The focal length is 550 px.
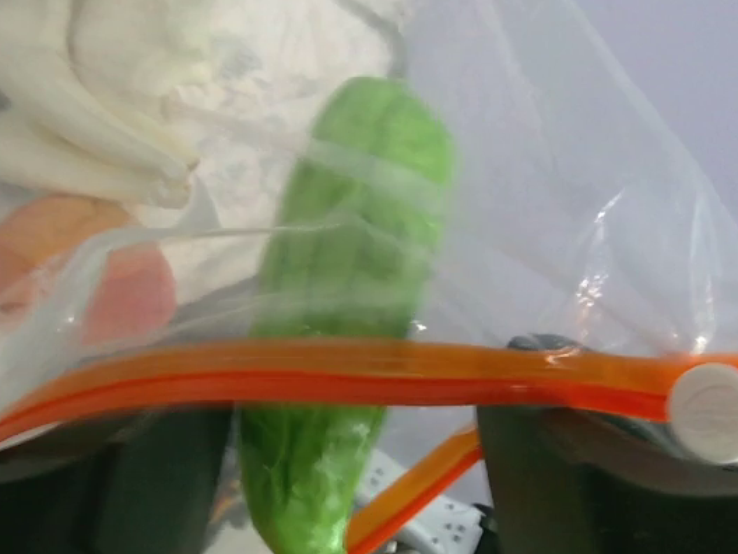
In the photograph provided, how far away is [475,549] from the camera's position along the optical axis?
51.6cm

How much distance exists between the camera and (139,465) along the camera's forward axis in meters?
0.091

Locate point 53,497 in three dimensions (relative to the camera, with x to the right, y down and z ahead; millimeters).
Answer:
(-39, 27, 67)

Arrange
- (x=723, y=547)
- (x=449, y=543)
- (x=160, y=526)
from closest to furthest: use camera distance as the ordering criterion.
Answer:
(x=723, y=547) < (x=160, y=526) < (x=449, y=543)

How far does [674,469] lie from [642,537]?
0.017m

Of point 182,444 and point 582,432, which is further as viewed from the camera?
point 182,444

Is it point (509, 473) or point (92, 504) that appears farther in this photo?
point (509, 473)

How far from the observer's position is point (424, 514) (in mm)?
502

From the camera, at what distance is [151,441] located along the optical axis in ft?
0.313

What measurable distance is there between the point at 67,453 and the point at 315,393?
1.77 inches

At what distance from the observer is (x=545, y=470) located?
0.293ft

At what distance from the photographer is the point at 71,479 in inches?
2.79

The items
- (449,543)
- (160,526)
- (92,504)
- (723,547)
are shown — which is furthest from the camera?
(449,543)

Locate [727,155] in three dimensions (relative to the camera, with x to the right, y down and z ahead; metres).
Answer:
(0.389, -0.131, 0.590)

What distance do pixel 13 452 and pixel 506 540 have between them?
9.4 cm

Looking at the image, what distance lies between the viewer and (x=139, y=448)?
0.090 m

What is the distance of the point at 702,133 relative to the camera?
59.5cm

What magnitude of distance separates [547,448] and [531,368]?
2.2 centimetres

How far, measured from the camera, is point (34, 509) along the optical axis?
63 mm

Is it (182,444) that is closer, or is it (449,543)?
(182,444)

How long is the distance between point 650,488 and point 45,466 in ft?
0.239

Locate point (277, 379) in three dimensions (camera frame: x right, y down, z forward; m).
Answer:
(-0.018, 0.020, 0.108)
